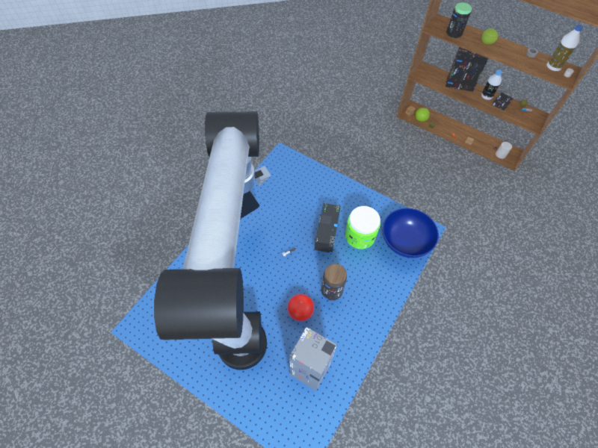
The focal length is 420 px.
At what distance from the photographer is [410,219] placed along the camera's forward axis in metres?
1.26

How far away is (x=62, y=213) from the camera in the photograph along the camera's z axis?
224.5cm

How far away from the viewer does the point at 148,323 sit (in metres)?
1.11

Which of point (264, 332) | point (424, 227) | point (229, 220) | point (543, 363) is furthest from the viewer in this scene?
point (543, 363)

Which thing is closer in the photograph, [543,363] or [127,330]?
[127,330]

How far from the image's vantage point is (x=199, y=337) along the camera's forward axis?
55.8cm

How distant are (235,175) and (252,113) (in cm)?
19.3

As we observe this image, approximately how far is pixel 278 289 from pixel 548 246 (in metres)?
1.70

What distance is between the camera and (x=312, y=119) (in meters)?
2.63

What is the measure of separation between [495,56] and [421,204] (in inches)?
31.70

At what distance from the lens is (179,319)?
0.54m

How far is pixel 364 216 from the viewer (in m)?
1.17

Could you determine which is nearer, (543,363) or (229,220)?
(229,220)

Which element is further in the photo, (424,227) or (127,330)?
(424,227)

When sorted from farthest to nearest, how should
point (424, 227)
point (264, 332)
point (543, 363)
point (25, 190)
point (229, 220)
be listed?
point (25, 190) > point (543, 363) > point (424, 227) > point (264, 332) > point (229, 220)

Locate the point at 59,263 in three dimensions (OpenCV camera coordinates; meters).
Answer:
(-1.187, 0.194, 2.099)

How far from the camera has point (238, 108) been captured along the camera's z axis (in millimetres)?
2662

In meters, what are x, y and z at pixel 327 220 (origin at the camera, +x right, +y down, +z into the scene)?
(0.080, -0.010, 1.213)

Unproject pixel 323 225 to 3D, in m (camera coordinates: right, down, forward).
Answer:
(0.069, 0.005, 1.204)

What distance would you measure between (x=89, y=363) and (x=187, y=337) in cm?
157.8

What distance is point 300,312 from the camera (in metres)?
1.07

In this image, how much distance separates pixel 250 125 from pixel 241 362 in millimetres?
563

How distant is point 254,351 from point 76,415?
4.069 ft
